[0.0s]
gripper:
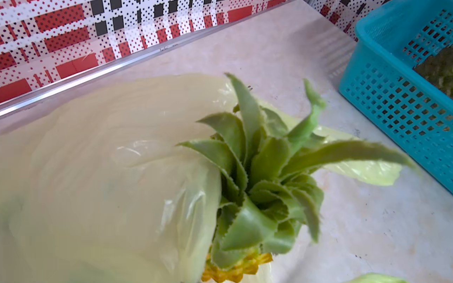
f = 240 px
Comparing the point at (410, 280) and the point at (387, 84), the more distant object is the point at (387, 84).
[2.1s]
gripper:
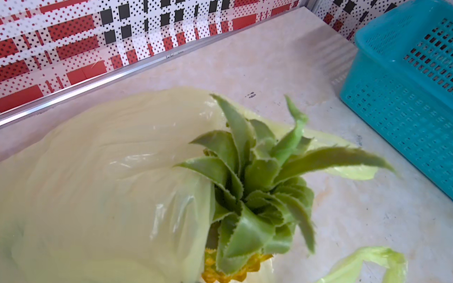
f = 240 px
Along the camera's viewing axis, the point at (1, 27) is 27.2 cm out.
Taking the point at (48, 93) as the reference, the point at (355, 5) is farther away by 26.0 cm.
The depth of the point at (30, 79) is 33.9 cm.
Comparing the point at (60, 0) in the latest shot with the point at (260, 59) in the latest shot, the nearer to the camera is the point at (60, 0) in the latest shot.
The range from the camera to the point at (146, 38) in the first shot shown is 44.6 cm.
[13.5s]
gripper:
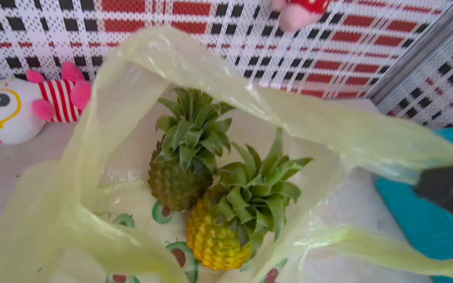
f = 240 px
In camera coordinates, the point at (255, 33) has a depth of 52.2 cm.
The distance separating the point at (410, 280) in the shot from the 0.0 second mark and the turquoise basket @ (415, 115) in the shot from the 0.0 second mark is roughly 21.0 cm.
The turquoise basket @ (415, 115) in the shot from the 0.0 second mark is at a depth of 39.4 cm.
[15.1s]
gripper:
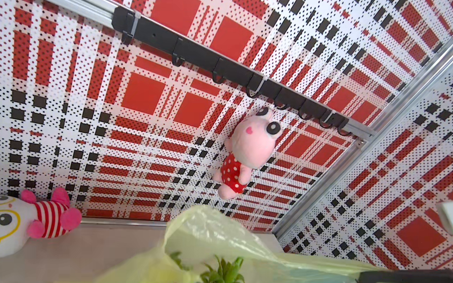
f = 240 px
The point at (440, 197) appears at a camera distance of 67.2 cm.
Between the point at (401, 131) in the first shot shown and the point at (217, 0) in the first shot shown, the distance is 39.5 cm.
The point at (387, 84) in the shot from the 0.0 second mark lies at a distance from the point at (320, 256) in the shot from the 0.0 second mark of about 25.6 cm.
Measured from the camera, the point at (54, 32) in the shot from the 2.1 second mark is 32.5 cm away.
